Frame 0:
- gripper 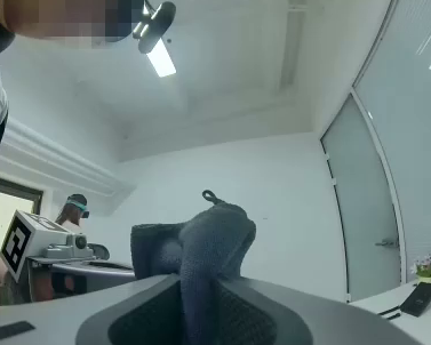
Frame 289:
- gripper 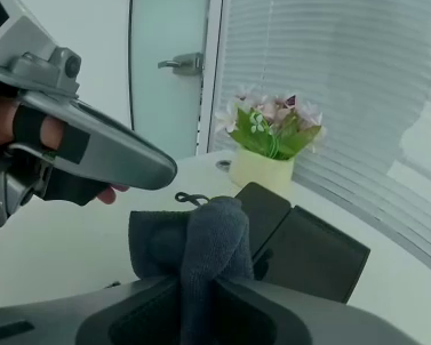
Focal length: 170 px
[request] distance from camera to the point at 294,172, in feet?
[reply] approx. 1.4 ft
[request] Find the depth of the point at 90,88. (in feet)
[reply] approx. 3.2 ft
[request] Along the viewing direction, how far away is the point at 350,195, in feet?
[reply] approx. 1.1 ft
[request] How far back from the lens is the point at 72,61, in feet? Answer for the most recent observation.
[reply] approx. 0.3 ft
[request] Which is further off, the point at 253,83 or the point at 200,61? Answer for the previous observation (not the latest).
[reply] the point at 253,83
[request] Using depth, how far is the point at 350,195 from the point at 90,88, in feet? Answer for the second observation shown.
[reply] approx. 4.9 ft
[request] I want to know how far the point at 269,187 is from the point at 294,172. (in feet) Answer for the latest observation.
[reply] approx. 0.5 ft
